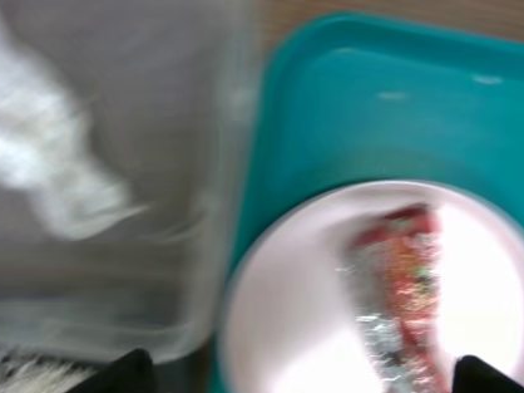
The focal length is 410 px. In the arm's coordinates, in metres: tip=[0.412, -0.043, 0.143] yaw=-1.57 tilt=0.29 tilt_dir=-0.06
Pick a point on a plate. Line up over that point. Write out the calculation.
Plate: pixel (306, 389)
Going straight down, the gripper lands at: (299, 249)
Error right in the picture: about 0.005 m
Error up in the picture: about -0.089 m
Picture right, in the arm's axes = (cos(yaw), sin(yaw)) = (cos(-1.57), sin(-1.57)) = (0.001, -1.000)
Picture up, in the arm's axes = (-sin(yaw), cos(yaw)) = (1.000, 0.001)
Move = error right * picture right + error up * picture up = 0.005 * (0.001, -1.000) + (-0.089) * (1.000, 0.001) = (-0.089, -0.005) m
Goal = tip + move = (0.412, -0.043) + (-0.089, -0.005) = (0.323, -0.048) m
Distance to move = sqrt((-0.089)^2 + (-0.005)^2) = 0.089 m
Lined up before moving (within 0.02 m)? 0.089 >= 0.02, so no
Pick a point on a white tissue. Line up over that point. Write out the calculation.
White tissue: pixel (8, 138)
Going straight down, the gripper lands at: (299, 249)
Error right in the picture: about -0.139 m
Error up in the picture: about 0.058 m
Picture right, in the arm's axes = (cos(yaw), sin(yaw)) = (cos(-1.57), sin(-1.57)) = (0.001, -1.000)
Picture up, in the arm's axes = (-sin(yaw), cos(yaw)) = (1.000, 0.001)
Move = error right * picture right + error up * picture up = -0.139 * (0.001, -1.000) + 0.058 * (1.000, 0.001) = (0.058, 0.139) m
Goal = tip + move = (0.412, -0.043) + (0.058, 0.139) = (0.470, 0.096) m
Distance to move = sqrt(0.058^2 + 0.139^2) = 0.151 m
Lined up before moving (within 0.02 m)? 0.151 >= 0.02, so no
